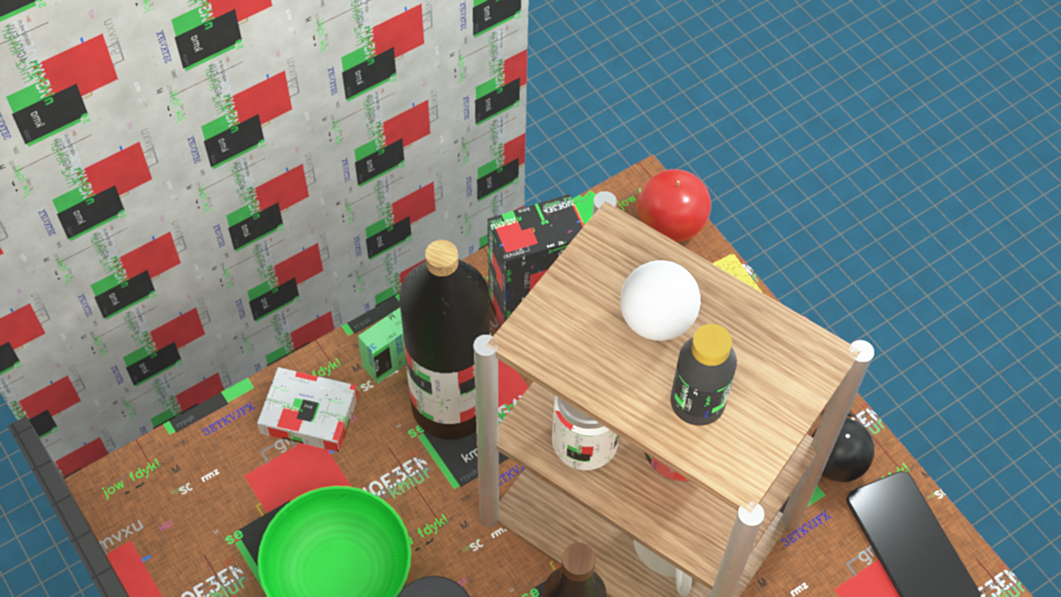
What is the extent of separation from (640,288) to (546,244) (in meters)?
0.35

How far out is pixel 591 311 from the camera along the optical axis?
52.28 inches

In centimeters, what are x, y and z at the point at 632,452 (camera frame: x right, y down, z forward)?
(9.6, 14.5, 146.5)

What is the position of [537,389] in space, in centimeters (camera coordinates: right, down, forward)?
(0.7, 8.8, 149.8)

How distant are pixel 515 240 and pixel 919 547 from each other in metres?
0.53

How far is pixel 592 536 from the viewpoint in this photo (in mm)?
1620

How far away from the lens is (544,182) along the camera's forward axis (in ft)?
8.76

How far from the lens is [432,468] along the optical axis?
1.67 metres

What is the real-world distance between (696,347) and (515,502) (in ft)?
1.64

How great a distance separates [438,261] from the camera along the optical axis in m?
1.43

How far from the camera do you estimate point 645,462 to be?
1.46 metres

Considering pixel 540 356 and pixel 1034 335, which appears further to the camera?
pixel 1034 335

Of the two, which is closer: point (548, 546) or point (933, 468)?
point (548, 546)

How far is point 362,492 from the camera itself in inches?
63.16

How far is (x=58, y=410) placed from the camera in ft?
6.88

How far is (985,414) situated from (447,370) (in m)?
1.22

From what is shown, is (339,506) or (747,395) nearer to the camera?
(747,395)
